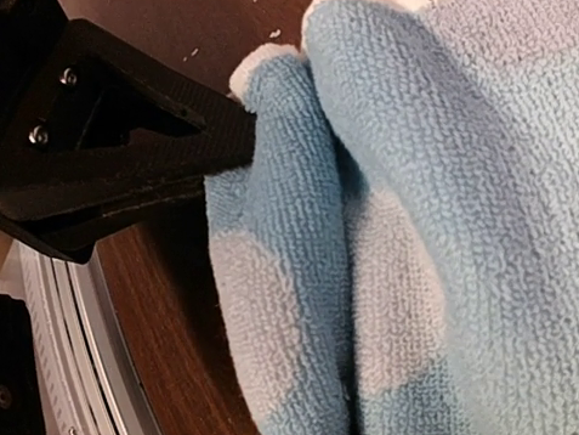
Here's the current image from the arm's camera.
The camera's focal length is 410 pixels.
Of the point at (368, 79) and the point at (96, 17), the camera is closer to the point at (368, 79).
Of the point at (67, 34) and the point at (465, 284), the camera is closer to the point at (465, 284).
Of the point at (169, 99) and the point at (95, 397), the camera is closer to the point at (169, 99).
